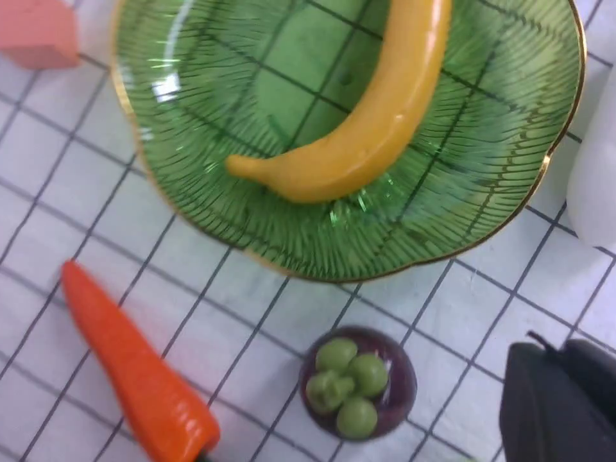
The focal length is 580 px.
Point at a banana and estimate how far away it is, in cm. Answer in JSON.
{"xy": [319, 172], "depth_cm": 31.5}
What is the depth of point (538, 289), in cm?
34.6
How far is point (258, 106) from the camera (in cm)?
36.9
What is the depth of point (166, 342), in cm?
36.0
